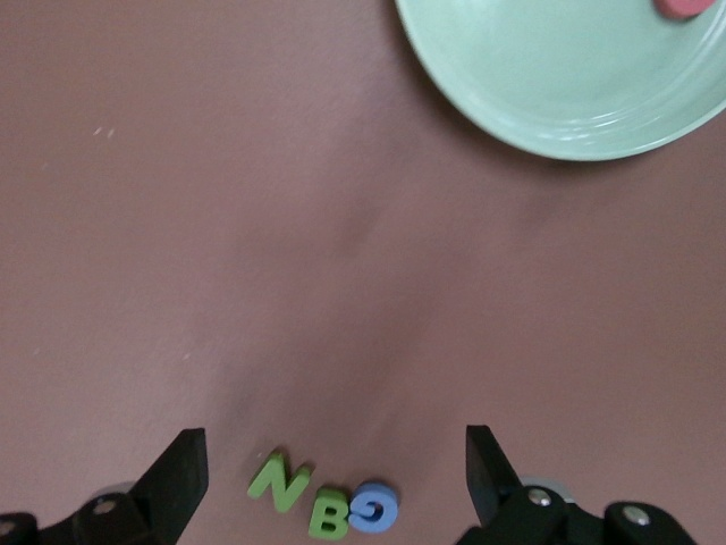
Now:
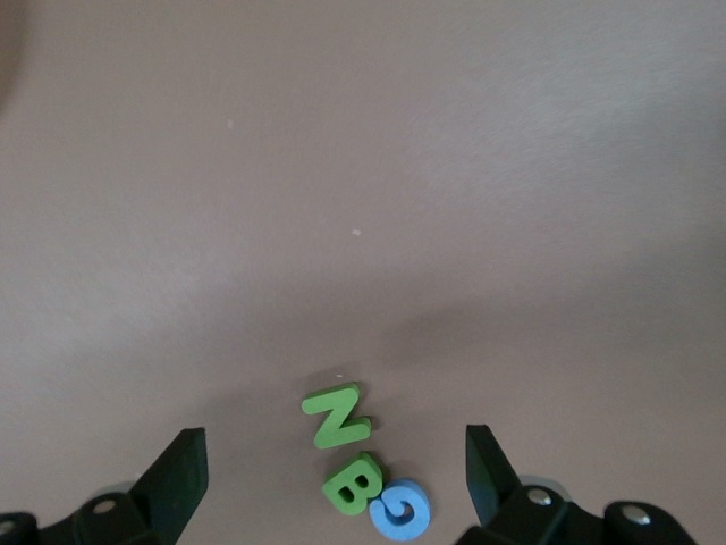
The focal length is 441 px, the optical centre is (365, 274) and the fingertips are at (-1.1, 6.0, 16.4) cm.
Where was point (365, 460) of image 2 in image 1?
[323, 495]
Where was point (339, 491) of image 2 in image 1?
[321, 528]
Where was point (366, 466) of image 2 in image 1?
[326, 499]
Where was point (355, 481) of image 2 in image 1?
[326, 514]
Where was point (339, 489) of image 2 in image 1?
[321, 527]
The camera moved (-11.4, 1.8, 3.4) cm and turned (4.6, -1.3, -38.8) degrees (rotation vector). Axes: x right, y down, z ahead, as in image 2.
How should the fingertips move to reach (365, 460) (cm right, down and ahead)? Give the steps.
Same point in image 1: (323, 495)
Lens distortion: small
With the camera's turn undone = (323, 495) rotated by (-4.6, 1.3, 38.8) degrees = (186, 461)
Disparity in x = 186 - 365 = -179 px
Pixels from centre = 186 - 365 = -179 px
Depth = (focal length * move right - pixels from centre * move ahead) / disparity = (441 * (-11.4) - (-179) * 3.4) / (-179) = (-5027.4 - (-608.6)) / (-179) = -4418.8 / (-179) = 24.7 cm
Right of the camera = (x - centre x) * depth / focal length = (365 - 365) * 24.7 / 441 = 0.0 cm
Down from the camera = (y - centre y) * depth / focal length = (460 - 274) * 24.7 / 441 = 10.4 cm
From the fingertips = (right, down, depth) - fingertips = (0.0, 10.4, 24.7) - (-1.1, 6.0, 16.4) = (1.1, 4.4, 8.3) cm
Between the fingers? no
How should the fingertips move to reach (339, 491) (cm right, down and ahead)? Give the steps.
Same point in image 1: (321, 528)
Lens distortion: small
With the camera's turn undone = (321, 528) rotated by (-4.6, 1.3, 38.8) degrees = (162, 488)
Disparity in x = 162 - 339 = -177 px
Pixels from centre = 162 - 365 = -203 px
Depth = (focal length * move right - pixels from centre * move ahead) / disparity = (441 * (-11.4) - (-203) * 3.4) / (-177) = (-5027.4 - (-690.2)) / (-177) = -4337.2 / (-177) = 24.5 cm
Right of the camera = (x - centre x) * depth / focal length = (339 - 365) * 24.5 / 441 = -1.4 cm
Down from the camera = (y - centre y) * depth / focal length = (491 - 274) * 24.5 / 441 = 12.1 cm
From the fingertips = (right, down, depth) - fingertips = (-1.4, 12.1, 24.5) - (-1.1, 6.0, 16.4) = (-0.3, 6.1, 8.1) cm
Between the fingers? no
